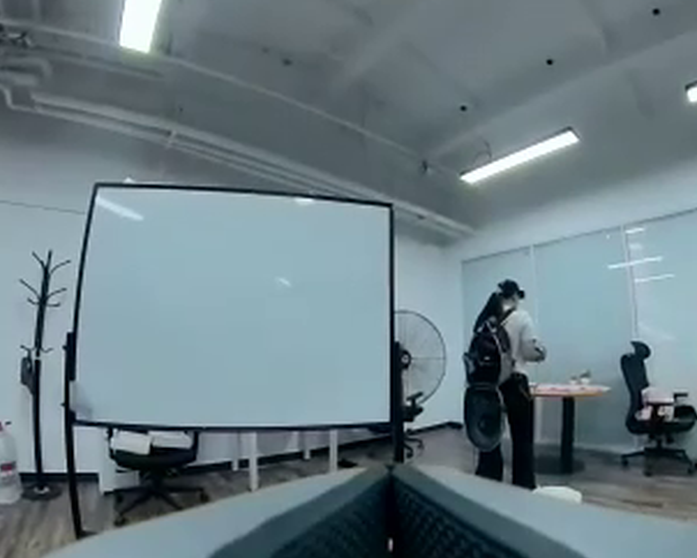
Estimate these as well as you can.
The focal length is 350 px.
Could you tell me how far apart the spot at pixel (446, 296) and the spot at pixel (77, 436) really are? Give it in metres. Just the number.
=> 4.35
How far back from the lens is the spot at pixel (130, 273)? Give it in metres. Just the number.
=> 1.17
At what distance from the camera does the spot at pixel (174, 104) appear? Give it in metres. Just the number.
=> 2.90
Does the camera see the spot at pixel (160, 95) at a greater distance than the spot at pixel (77, 436)?
=> yes
camera to the spot at pixel (596, 183) distance pls
Give it in metres. Just the number.
=> 3.27
What's the distance to the spot at pixel (654, 252) from the camera position? Give it in metres. Just the number.
=> 2.69
The spot at pixel (446, 296) is how far from the camera? Give it in metres. Just the number.
=> 4.67
